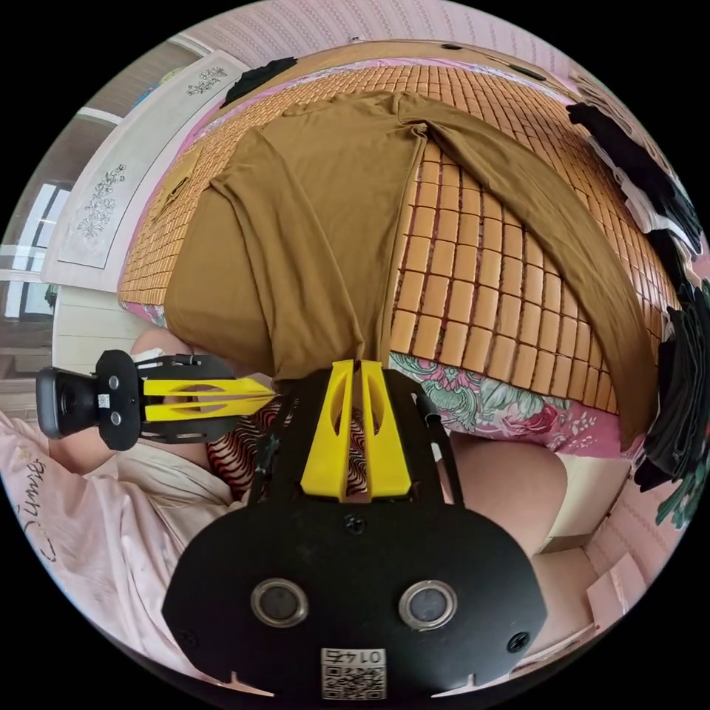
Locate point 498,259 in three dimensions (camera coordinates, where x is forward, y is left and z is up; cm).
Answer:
(14.6, -12.7, 9.2)

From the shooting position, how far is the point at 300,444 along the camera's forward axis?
7.1 cm

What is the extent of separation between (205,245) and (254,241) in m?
0.134

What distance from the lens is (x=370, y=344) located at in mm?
184

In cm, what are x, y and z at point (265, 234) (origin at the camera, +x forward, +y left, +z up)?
(21.3, 11.3, 15.7)

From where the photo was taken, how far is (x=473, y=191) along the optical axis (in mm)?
148

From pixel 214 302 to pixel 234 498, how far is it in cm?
28.4

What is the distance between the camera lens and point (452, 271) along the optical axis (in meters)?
0.160

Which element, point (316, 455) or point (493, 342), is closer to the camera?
point (316, 455)

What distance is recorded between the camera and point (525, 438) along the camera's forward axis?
6.27 inches

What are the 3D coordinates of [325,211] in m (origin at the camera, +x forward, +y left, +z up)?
(0.191, 0.034, 0.166)

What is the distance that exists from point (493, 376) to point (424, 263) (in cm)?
11.5

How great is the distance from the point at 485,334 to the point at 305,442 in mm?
160

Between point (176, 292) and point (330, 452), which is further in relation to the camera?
point (176, 292)

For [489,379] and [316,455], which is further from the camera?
[489,379]

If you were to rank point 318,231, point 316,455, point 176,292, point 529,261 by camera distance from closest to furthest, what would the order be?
point 316,455, point 529,261, point 318,231, point 176,292

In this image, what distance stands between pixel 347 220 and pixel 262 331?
0.152 meters

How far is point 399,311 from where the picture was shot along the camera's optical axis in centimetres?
17.5

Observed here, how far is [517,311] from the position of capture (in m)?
0.144

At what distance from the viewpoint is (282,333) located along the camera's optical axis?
0.660 ft

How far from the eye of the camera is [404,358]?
17.8 cm

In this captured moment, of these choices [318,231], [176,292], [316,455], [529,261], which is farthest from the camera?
[176,292]

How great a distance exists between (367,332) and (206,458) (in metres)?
0.310
